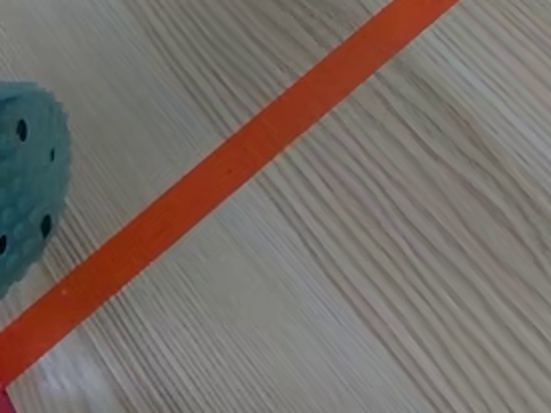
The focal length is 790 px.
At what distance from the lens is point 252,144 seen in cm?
32.2

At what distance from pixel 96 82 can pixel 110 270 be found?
0.278 feet

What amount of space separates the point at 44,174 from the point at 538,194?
200 millimetres

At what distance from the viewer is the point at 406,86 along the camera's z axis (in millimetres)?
304

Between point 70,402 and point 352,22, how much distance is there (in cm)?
18.2

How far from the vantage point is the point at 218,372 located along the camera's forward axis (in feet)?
0.997

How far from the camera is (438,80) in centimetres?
30.0

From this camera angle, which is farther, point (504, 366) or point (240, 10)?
point (240, 10)

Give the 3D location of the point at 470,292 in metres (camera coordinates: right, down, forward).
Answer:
(0.069, 0.031, 0.276)

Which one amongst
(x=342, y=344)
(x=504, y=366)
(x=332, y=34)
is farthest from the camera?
(x=332, y=34)

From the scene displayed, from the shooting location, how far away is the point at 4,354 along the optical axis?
33.8cm

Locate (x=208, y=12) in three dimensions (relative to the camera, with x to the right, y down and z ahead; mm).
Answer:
(-29, -85, 347)

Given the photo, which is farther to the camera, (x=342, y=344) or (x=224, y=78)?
(x=224, y=78)

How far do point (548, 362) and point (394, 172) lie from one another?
0.290 feet

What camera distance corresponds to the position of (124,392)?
316mm

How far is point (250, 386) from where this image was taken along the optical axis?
0.978 ft

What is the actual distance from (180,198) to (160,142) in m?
0.027

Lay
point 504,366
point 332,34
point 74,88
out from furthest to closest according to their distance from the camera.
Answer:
point 74,88
point 332,34
point 504,366

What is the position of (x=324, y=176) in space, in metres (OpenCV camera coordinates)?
(0.019, -0.012, 0.308)

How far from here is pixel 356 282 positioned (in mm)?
292

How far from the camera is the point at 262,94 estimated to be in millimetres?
327

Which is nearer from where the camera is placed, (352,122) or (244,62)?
(352,122)

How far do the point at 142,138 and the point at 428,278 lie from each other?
13.6 centimetres
